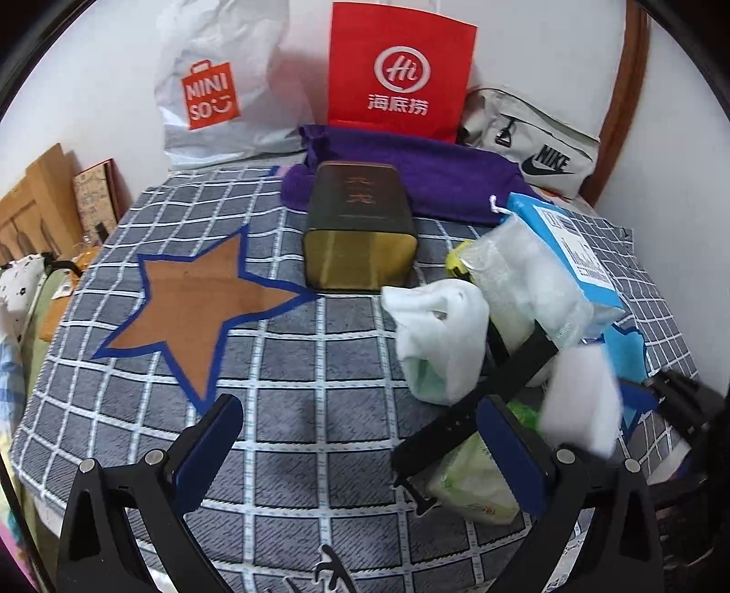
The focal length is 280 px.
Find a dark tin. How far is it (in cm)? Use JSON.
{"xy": [361, 228], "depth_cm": 17.5}
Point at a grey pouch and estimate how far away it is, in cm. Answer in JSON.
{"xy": [539, 142], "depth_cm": 36.7}
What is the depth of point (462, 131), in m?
0.415
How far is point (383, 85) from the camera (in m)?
0.326
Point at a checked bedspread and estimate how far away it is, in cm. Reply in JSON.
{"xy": [283, 411], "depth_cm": 15.9}
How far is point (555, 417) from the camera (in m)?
0.104
